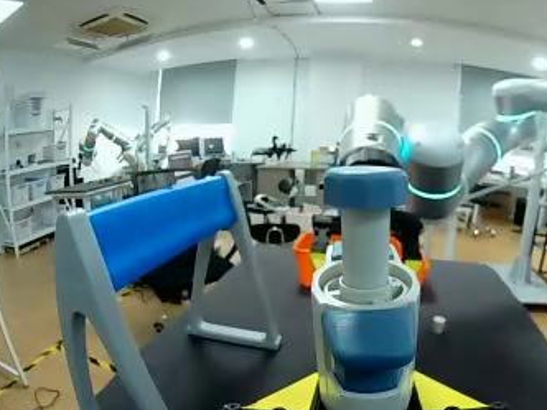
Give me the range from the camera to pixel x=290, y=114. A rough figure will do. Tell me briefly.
Looking through the camera, pixel x=290, y=114 is about 19 feet away.
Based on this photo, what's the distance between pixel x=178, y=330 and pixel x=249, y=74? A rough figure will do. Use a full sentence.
Taking depth into account, pixel x=178, y=330 and pixel x=249, y=74 are 19 feet apart.
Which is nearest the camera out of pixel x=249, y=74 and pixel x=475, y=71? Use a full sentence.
Of pixel x=475, y=71 and pixel x=249, y=74, the one nearer the lens is pixel x=475, y=71.
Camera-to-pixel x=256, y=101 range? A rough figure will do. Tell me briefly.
Measured from the camera, pixel x=256, y=101 is 19 feet away.
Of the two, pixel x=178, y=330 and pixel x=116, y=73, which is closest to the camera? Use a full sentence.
Of pixel x=178, y=330 and pixel x=116, y=73, nearest the camera position is pixel x=178, y=330.
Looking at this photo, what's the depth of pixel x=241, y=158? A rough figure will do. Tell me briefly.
The camera's distance to pixel x=241, y=158 comes out to 19 feet.
